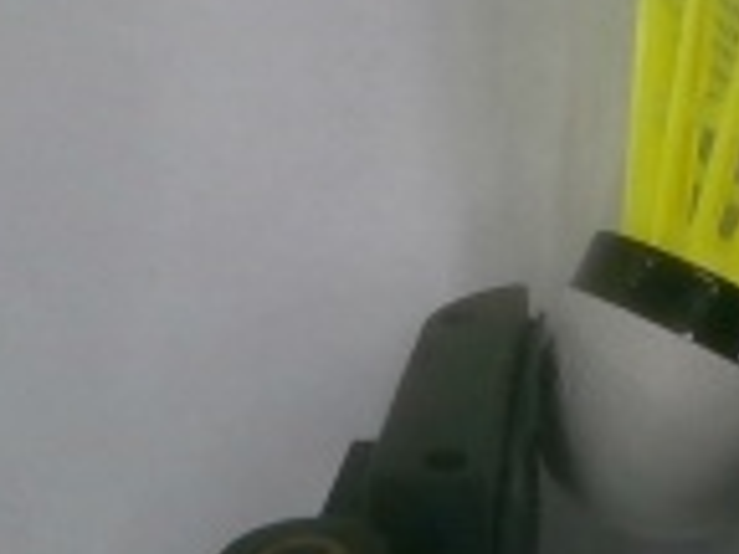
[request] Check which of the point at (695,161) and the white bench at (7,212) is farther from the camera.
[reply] the white bench at (7,212)
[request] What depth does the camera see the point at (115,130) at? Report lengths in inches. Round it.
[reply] ~5 inches
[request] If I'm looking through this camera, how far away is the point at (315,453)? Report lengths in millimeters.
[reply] ~118 millimeters
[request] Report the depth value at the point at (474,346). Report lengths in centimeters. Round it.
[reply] ~9 centimeters
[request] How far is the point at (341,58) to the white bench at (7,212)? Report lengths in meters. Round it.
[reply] ~0.04 meters
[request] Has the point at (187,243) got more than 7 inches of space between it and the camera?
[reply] no
